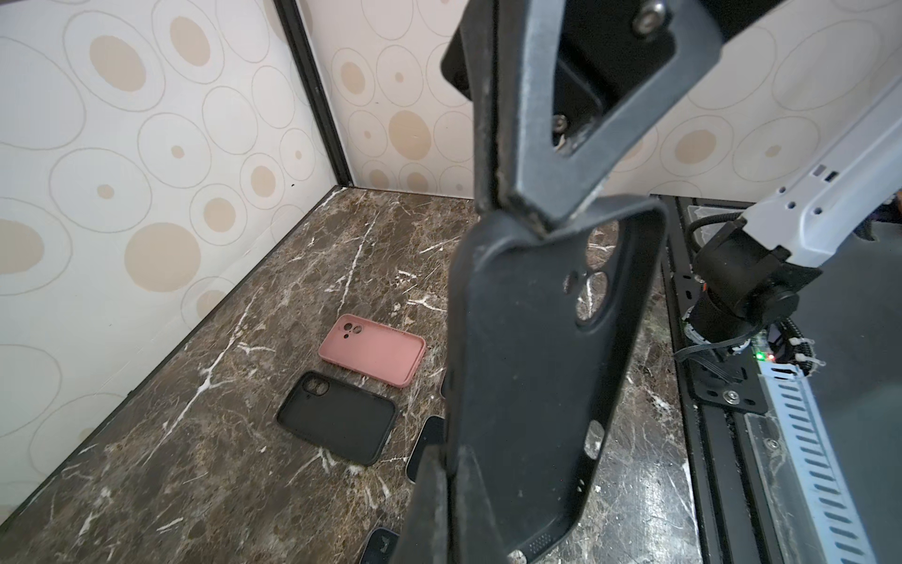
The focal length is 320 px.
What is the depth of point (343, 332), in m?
0.486
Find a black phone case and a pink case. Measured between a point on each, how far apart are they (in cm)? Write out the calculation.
Black phone case: at (343, 419), depth ≈ 39.5 cm
Pink case: at (368, 347), depth ≈ 46.1 cm
Gap in the image plane ≈ 7.3 cm
Depth gap = 46.1 − 39.5 = 6.6 cm
Total distance = √(gap in the image plane² + depth gap²) = √(7.3² + 6.6²) = 9.8 cm
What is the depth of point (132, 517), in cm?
35.0
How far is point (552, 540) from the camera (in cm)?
14.9
